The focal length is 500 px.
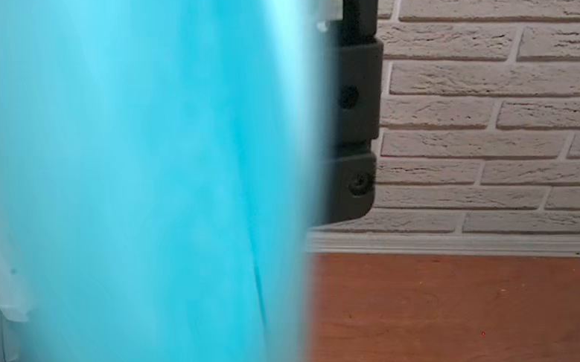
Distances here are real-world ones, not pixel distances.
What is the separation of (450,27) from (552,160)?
0.264 m

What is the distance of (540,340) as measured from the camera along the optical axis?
2.030 feet

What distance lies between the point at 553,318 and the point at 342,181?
24.04 inches

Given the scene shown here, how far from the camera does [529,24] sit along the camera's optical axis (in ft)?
2.168

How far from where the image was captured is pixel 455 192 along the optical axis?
79.3 centimetres

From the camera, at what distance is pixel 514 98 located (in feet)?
2.333

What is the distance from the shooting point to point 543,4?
2.126 ft

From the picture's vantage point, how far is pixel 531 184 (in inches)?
30.90

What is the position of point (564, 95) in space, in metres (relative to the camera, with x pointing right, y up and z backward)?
(0.378, 0.104, -0.709)

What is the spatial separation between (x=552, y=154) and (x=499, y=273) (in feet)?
0.620

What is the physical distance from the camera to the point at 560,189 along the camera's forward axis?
0.788 m

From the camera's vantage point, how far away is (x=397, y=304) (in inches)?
26.27

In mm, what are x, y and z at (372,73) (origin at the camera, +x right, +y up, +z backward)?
(25, 29, -159)

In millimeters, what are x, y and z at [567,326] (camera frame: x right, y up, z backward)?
(367, -181, -636)

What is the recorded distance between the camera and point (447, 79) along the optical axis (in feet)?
2.293
